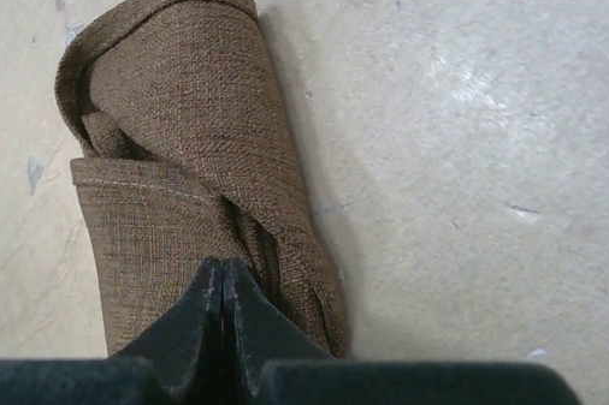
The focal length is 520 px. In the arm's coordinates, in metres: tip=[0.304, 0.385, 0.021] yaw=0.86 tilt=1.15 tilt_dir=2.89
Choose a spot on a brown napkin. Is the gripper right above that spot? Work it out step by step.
Brown napkin: at (188, 184)
Where the gripper would land: (250, 266)
Offset right in the picture ≈ -0.001 m
Offset up in the picture ≈ 0.023 m
Picture right, in the arm's axes = (cos(yaw), sin(yaw)) = (cos(0.86), sin(0.86)) = (0.652, 0.758)
Picture up, in the arm's axes = (-sin(yaw), cos(yaw)) = (-0.758, 0.652)
Move = offset right × picture right + offset up × picture up = -0.001 × (0.652, 0.758) + 0.023 × (-0.758, 0.652) = (-0.018, 0.014) m
New position = tip + move = (0.304, 0.385) + (-0.018, 0.014) = (0.286, 0.399) m
Length of the move = √((-0.018)² + 0.014²) = 0.023 m
Lined up (within 0.02 m)? 0.023 ≥ 0.02, so no
